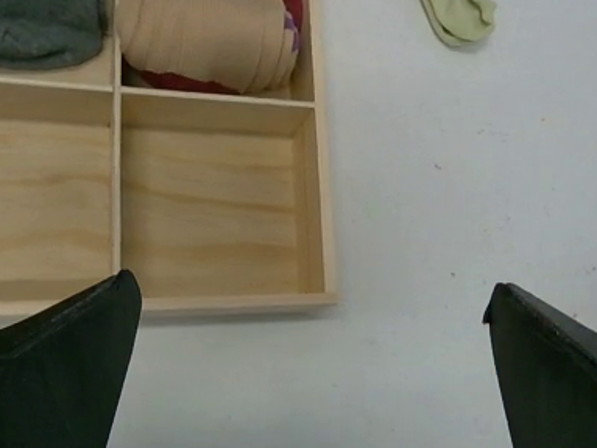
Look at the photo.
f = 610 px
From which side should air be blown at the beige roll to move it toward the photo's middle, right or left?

left

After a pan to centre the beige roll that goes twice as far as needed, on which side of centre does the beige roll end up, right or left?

right

